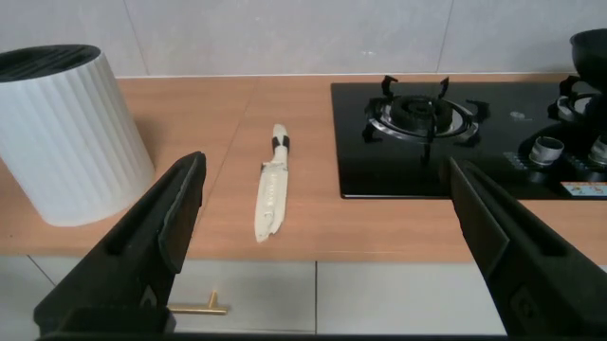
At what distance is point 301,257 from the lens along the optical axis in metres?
0.369

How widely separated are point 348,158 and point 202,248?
25.8 centimetres

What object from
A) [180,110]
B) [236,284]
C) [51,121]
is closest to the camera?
[51,121]

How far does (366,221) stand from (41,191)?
414 mm

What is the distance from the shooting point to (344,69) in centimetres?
87.2

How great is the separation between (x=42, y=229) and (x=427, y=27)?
911mm

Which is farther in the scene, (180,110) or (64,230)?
(180,110)

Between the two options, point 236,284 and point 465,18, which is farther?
point 465,18

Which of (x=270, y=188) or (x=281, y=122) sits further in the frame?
(x=281, y=122)

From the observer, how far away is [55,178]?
37.5 centimetres

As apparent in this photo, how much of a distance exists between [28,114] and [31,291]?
0.347 metres

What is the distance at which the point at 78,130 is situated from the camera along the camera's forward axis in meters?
0.361

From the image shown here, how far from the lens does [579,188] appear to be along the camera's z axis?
0.448m

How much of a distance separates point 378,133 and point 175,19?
62.4 cm

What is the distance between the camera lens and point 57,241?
1.283ft

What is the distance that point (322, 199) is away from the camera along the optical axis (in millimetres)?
427

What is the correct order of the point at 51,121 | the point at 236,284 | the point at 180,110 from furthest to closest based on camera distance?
the point at 180,110, the point at 236,284, the point at 51,121

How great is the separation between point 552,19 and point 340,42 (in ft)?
1.826

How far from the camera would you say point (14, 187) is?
459mm

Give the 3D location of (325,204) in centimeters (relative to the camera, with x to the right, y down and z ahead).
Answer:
(3.4, 4.8, 42.0)

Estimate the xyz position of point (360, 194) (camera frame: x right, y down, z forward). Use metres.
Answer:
(0.084, 0.036, 0.432)

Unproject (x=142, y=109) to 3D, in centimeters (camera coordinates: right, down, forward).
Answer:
(-33.7, -12.7, 65.4)

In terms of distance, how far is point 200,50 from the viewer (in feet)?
2.802
